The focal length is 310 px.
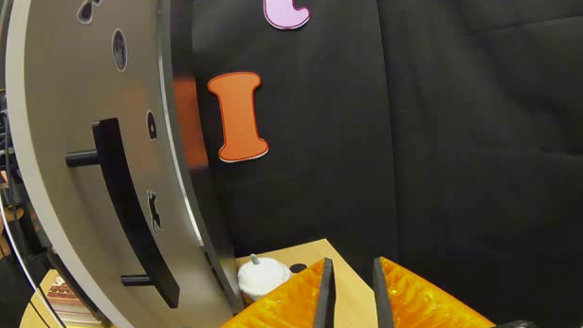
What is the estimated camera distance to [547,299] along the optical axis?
209mm

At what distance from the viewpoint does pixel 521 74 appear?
0.201 meters

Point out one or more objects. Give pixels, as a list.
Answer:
- cabinet door (72, 107)

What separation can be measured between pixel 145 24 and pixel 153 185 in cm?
8.6

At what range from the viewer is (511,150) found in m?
0.232

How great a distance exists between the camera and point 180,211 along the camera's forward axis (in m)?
0.163

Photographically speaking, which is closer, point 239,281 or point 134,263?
point 134,263

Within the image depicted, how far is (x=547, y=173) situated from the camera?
20.1cm

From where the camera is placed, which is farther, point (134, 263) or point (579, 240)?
point (579, 240)

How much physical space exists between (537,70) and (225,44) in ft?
1.077

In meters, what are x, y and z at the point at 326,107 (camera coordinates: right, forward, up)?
(0.042, 0.362, 0.078)

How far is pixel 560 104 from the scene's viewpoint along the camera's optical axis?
0.572 ft

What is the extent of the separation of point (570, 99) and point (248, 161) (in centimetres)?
34.1

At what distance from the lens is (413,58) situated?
321 mm

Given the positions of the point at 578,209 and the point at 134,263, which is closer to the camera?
the point at 134,263

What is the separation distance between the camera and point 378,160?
15.42 inches

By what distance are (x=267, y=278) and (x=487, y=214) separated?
0.234m

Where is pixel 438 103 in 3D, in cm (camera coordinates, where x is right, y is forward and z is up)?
(16.4, 30.5, 7.5)
